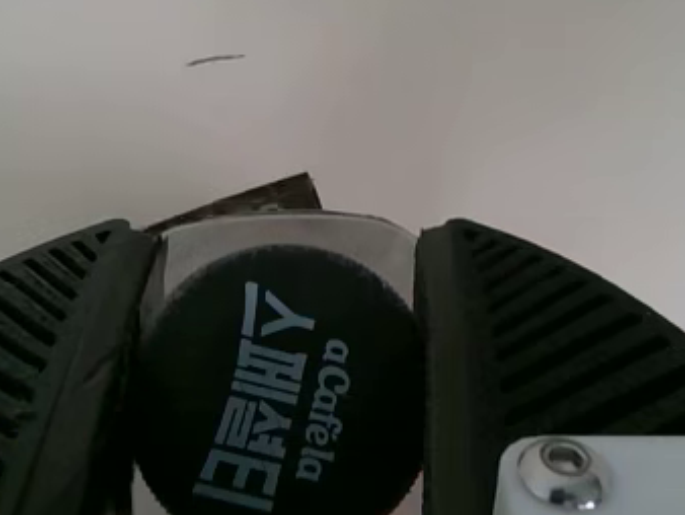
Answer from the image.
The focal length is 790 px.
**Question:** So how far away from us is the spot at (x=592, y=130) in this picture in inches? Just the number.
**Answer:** 12.7

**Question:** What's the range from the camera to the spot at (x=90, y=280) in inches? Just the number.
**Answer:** 4.3

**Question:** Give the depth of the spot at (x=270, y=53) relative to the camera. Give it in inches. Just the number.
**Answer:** 12.4

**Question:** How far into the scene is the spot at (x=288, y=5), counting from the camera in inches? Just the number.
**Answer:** 12.6

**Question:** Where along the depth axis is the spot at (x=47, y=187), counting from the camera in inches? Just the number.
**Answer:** 11.9

